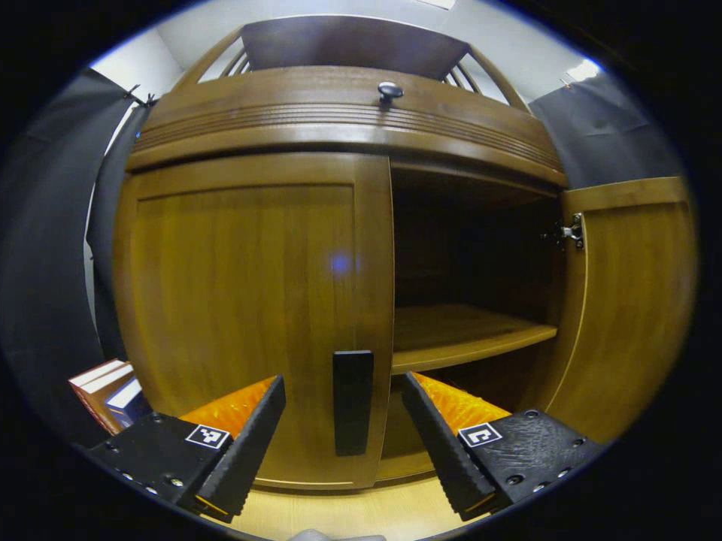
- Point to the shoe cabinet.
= (344, 113)
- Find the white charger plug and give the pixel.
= no white charger plug in view
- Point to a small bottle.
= not in frame
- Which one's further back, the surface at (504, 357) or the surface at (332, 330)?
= surface at (504, 357)
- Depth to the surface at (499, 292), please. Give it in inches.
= 15.5
